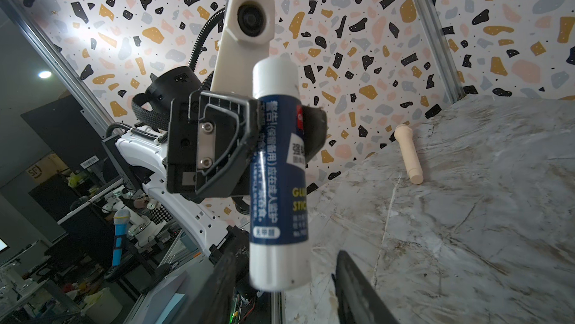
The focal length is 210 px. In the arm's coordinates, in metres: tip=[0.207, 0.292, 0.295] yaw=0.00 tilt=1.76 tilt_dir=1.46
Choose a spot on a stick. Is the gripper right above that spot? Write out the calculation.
Stick: at (279, 183)
Spot straight below the gripper: (282, 262)
Offset right in the picture ≈ 0.017 m
Offset up in the picture ≈ -0.001 m
Picture right, in the arm's axes = (cos(yaw), sin(yaw)) = (cos(0.00), sin(0.00)) = (1.000, 0.000)
Picture up, in the arm's axes = (-sin(yaw), cos(yaw)) = (0.000, 1.000)
Move = offset right × picture right + offset up × picture up = 0.017 × (1.000, 0.000) + (-0.001) × (0.000, 1.000) = (0.017, -0.001) m
Goal = tip + move = (0.207, 0.292) + (0.017, -0.001) = (0.224, 0.291) m
Distance to move = √(0.017² + (-0.001)²) = 0.017 m
Lined up (within 0.02 m)? 0.017 < 0.02, so yes
